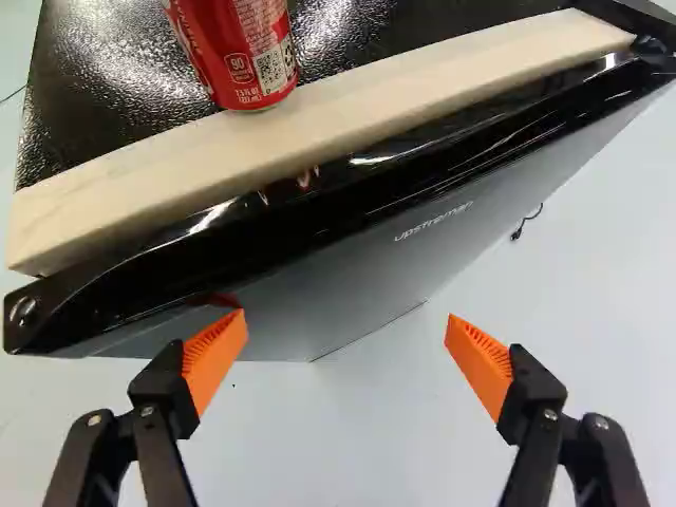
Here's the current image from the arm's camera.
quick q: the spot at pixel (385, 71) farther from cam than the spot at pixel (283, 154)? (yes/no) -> Yes.
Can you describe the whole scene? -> A tilted view shows a glossy black and grey appliance with a textured black top, where a pale wooden strip lies along the edge beside a red can. Two black gripper fingers with orange pads reach in from the bottom of the view. The pale floor fills the background, with a small dark cord-like object lying on it.
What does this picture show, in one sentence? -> A gripper with orange-padded fingers is near a black and grey appliance that has a pale wooden strip and a red can on top.
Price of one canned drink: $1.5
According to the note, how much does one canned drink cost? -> $1.5
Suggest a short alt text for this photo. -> Gripper facing an appliance with a can on top
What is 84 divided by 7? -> 84 divided by 7 is 12.
